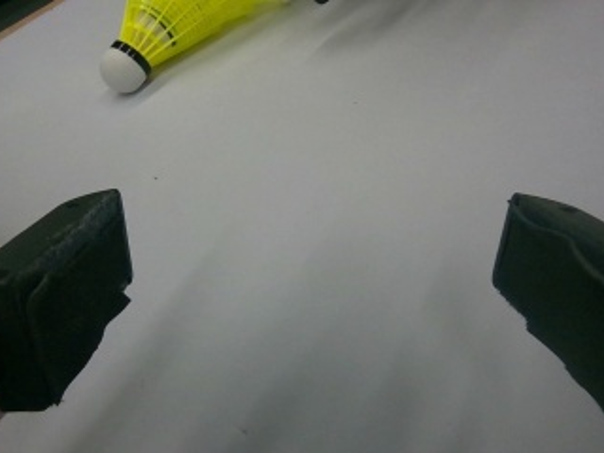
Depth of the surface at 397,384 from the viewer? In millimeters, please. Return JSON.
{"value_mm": 115}

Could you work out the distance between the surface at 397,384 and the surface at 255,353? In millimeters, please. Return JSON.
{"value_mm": 43}

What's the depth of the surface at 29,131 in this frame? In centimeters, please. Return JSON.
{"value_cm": 24.5}

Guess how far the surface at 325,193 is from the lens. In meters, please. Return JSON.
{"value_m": 0.166}

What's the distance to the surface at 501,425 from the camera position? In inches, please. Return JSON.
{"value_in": 4.1}

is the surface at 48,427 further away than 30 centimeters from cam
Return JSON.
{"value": false}

